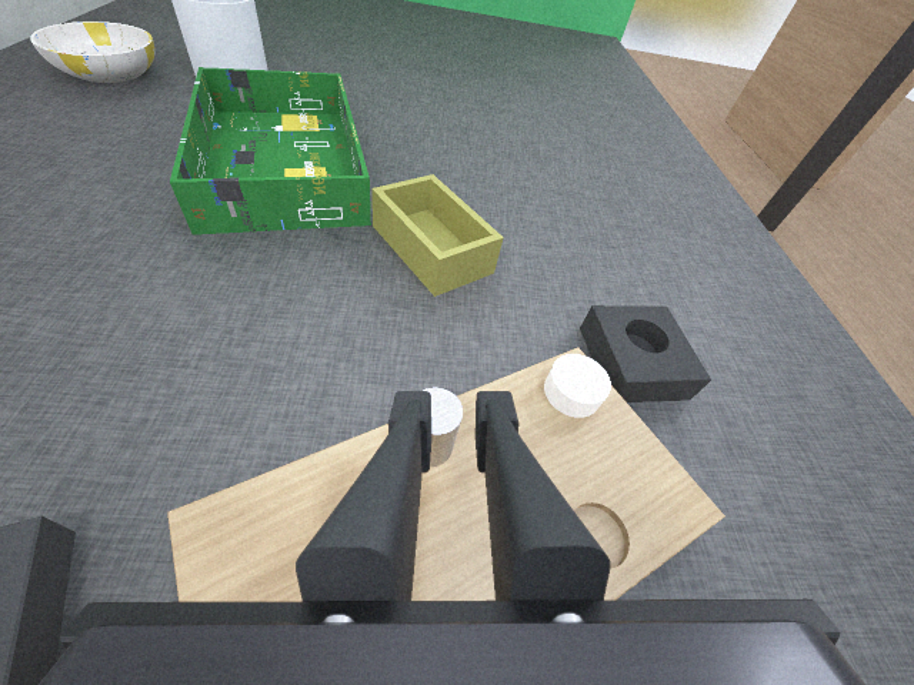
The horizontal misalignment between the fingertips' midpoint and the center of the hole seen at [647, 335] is 17 cm.
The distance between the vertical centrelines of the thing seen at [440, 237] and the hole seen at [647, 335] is 17 cm.
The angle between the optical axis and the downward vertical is 40 degrees.
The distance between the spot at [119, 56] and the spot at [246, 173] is 21 cm.
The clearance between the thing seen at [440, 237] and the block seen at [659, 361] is 8 cm.
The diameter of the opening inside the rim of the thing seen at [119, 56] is 10 cm.
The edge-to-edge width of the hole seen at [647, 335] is 3 cm.
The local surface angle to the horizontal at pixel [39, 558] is 88 degrees.
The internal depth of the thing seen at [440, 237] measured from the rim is 3 cm.
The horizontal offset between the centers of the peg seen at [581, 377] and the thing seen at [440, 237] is 16 cm.
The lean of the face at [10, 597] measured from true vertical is 90 degrees.
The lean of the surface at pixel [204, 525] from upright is 90 degrees.
